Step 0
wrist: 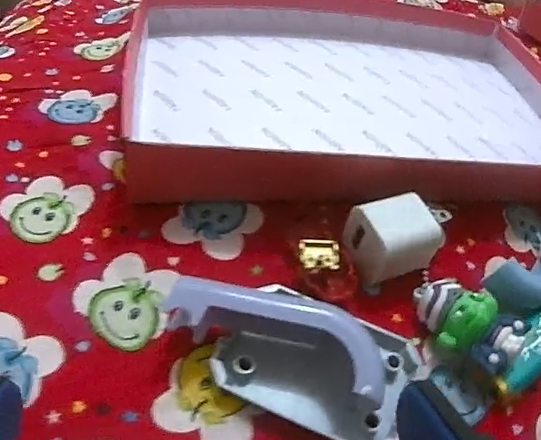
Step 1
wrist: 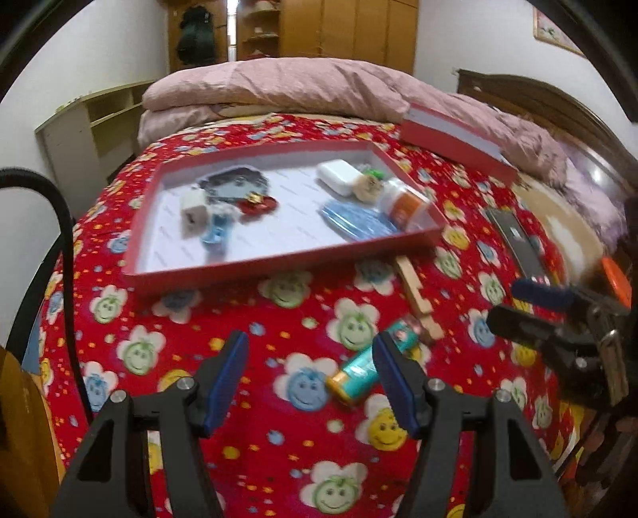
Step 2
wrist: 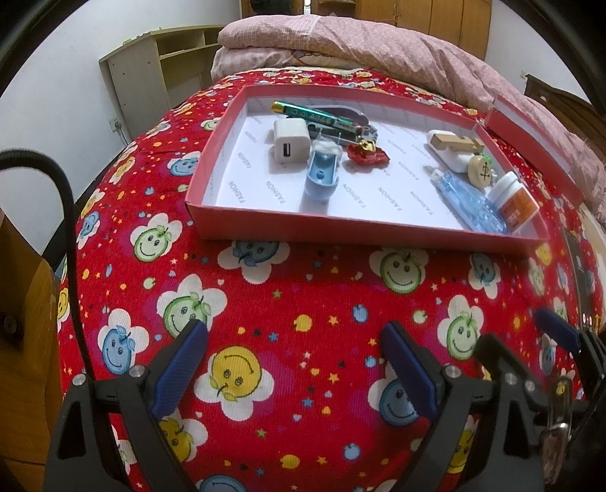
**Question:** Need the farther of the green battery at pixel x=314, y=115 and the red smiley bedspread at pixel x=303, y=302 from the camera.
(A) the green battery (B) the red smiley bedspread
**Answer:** A

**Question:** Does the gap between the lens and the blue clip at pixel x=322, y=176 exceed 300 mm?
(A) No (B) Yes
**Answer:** A

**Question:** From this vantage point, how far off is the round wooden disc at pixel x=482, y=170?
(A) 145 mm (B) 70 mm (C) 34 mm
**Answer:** A

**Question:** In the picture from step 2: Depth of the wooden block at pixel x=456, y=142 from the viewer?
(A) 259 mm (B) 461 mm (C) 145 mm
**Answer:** C

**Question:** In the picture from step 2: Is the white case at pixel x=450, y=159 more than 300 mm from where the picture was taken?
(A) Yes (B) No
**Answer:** B

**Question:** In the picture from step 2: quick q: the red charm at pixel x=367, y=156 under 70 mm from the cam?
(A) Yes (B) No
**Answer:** B

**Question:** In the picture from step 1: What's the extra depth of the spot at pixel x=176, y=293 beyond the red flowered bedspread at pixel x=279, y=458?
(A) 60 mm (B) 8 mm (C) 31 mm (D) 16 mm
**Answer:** A

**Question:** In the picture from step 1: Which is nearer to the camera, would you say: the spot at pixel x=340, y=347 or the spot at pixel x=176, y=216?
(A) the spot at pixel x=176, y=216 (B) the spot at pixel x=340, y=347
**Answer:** B

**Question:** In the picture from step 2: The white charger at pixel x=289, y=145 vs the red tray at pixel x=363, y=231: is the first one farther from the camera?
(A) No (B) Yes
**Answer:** B

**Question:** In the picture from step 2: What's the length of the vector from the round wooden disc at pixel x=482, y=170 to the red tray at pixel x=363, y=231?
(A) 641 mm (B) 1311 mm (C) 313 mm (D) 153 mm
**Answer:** D

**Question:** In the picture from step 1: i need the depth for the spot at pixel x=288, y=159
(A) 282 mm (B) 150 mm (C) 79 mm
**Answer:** A

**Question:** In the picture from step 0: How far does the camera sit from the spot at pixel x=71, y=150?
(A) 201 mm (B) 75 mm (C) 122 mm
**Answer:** A

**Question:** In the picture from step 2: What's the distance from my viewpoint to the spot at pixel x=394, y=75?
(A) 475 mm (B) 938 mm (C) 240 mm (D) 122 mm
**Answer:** A

